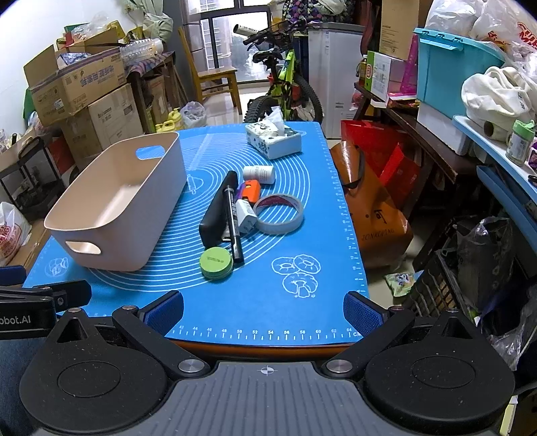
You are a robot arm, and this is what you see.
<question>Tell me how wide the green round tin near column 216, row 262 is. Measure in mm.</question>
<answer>About 49 millimeters</answer>
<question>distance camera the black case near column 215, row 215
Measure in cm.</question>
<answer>About 38.5 centimeters</answer>
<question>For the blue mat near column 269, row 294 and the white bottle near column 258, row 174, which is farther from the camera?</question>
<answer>The white bottle</answer>
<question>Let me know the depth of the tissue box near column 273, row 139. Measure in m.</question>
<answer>About 0.548 meters</answer>
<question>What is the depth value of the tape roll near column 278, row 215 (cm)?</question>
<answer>About 44.2 centimeters</answer>
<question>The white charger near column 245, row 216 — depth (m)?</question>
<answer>About 0.393 meters</answer>
